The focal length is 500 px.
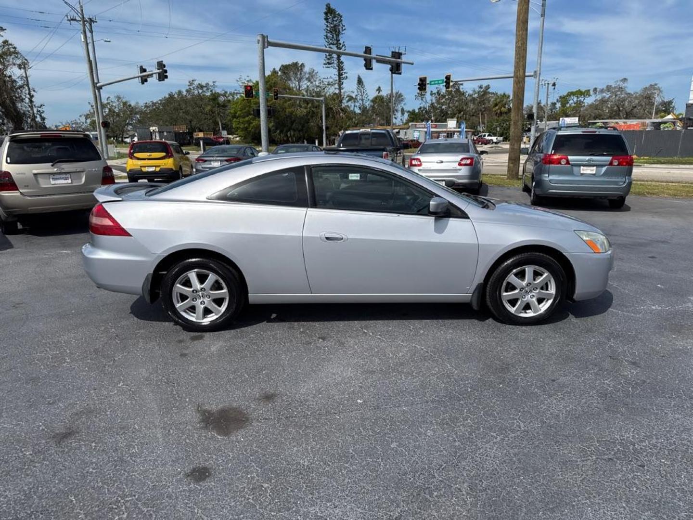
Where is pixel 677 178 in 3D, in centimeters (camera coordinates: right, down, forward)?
(1259, -309, 1886)

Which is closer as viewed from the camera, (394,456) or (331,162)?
(394,456)

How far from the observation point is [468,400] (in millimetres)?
3246

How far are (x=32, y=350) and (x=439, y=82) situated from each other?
30.2 meters

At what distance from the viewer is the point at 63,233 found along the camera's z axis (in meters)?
8.70

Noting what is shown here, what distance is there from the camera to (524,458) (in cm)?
268

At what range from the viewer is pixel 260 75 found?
68.3 ft

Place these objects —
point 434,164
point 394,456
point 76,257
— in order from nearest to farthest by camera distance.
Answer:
point 394,456
point 76,257
point 434,164

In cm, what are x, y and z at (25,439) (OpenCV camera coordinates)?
(-184, 103, 284)

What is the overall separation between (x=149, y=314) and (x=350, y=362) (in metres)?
2.15

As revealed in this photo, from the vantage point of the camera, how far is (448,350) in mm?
3953

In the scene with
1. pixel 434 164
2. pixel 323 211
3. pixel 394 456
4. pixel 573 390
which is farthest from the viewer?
pixel 434 164

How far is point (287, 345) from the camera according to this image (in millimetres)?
4051

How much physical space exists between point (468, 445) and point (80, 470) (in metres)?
2.09

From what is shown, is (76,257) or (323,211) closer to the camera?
(323,211)

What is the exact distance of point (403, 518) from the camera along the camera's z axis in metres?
2.28

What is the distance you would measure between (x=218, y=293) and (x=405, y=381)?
1.75 m

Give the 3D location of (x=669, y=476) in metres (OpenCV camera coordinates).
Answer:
(1.64, 1.10, 2.51)

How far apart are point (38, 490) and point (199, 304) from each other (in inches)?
76.9

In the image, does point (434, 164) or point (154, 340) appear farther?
point (434, 164)

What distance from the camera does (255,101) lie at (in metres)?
67.6

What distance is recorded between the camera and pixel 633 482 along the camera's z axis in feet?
8.16

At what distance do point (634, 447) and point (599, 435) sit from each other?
0.18 m
